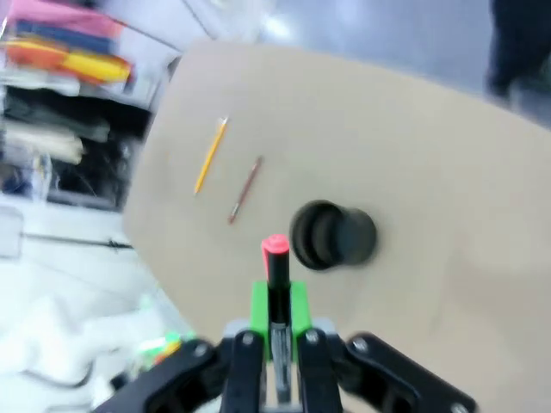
### Who's closer to the camera, the point at (445,212) or the point at (12,234)?
A: the point at (12,234)
B: the point at (445,212)
B

### For the point at (87,363) and the red-tipped pen located at (274,259), which is farther from the camera?
A: the red-tipped pen located at (274,259)
B: the point at (87,363)
B

### Estimate the true distance between the red-tipped pen located at (274,259) and the point at (445,212).
A: 22.5 cm
B: 15.5 cm
C: 32.6 cm
C

### Looking at this photo, what's the depth of the point at (457,51)?
A: 115.1 cm
B: 70.1 cm
A

### How far apart, point to point, are the point at (518,115) and the point at (32,125)?
A: 290.7 cm
B: 198.7 cm
B

### Guess how far the point at (518,115) is from the lens.
A: 111.6 cm
B: 30.2 cm
C: 214.4 cm
D: 58.1 cm
B

### How far into the scene is the point at (32,125), counting from the camera?
A: 228.3 cm
B: 131.3 cm
C: 75.6 cm
D: 43.5 cm
B

### Report the point-to-point distance between the point at (89,70) and the point at (12,234).
A: 99.4 cm
B: 45.5 cm
C: 20.8 cm
A

